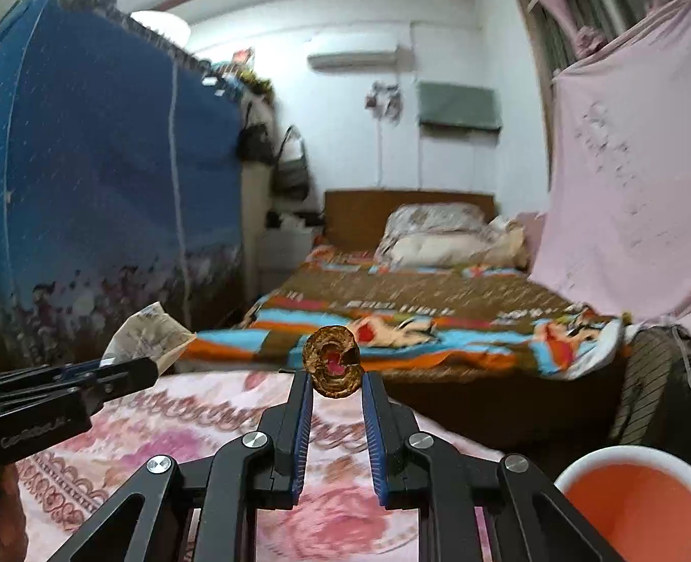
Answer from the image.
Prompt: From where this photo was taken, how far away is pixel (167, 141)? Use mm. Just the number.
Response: 1084

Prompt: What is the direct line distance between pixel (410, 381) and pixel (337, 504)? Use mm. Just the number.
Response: 465

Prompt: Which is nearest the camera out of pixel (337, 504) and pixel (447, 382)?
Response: pixel (337, 504)

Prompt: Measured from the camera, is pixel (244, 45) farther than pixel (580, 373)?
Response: yep

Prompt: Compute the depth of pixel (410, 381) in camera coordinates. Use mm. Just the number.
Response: 622

